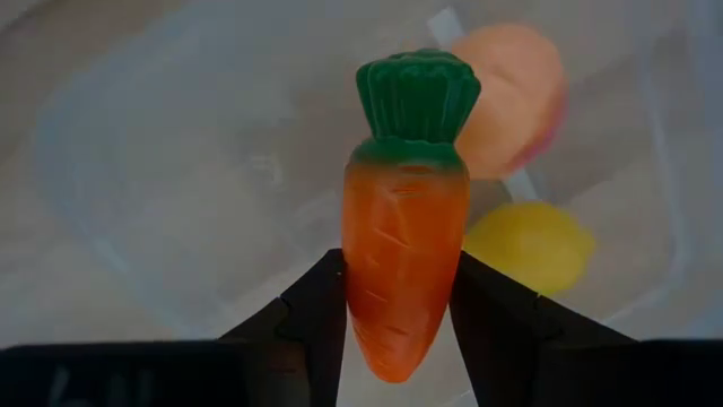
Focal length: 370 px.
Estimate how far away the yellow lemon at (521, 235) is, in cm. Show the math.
Physical span ≈ 4.5 cm
Opposite edges: (485, 215), (584, 270)
Span in the image = √((584 - 485)² + (270 - 215)²) = 113 px
Depth = focal length × physical span / span in the image = 370 × 4.5 / 113 = 14.7 cm
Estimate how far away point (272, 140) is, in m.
0.158
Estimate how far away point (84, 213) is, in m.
0.160
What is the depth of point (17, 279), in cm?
16.7
